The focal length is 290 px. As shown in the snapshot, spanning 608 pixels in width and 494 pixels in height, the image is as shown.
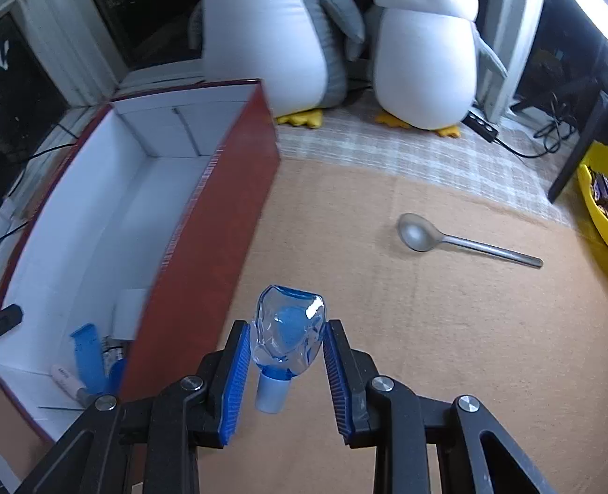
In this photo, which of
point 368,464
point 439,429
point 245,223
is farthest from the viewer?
point 245,223

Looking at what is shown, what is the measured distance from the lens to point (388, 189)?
0.891 ft

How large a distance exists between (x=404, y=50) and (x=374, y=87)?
6.6cm

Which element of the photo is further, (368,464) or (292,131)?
(292,131)

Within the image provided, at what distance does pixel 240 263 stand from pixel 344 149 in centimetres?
16.7

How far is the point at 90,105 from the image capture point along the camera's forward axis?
44.0 cm

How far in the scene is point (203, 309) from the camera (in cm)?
18.5

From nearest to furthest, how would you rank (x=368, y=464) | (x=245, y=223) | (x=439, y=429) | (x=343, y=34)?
(x=439, y=429), (x=368, y=464), (x=245, y=223), (x=343, y=34)

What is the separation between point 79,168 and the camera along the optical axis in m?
0.224

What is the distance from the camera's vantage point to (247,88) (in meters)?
0.215

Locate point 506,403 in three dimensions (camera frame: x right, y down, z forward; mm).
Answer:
(170, 127, 170)

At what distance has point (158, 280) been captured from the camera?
13.4cm

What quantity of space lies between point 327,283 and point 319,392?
0.285 feet

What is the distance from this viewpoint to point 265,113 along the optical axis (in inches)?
9.04

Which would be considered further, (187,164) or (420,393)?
(187,164)

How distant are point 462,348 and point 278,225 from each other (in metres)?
0.193

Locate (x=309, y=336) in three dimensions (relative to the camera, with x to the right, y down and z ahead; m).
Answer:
(0.003, 0.036, 0.113)

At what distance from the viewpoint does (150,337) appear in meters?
0.130

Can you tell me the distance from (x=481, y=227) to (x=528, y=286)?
7.6 cm

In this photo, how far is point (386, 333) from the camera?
211mm

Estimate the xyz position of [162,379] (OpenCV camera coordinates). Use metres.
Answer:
(-0.081, 0.077, 0.141)

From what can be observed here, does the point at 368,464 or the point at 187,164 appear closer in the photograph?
the point at 368,464
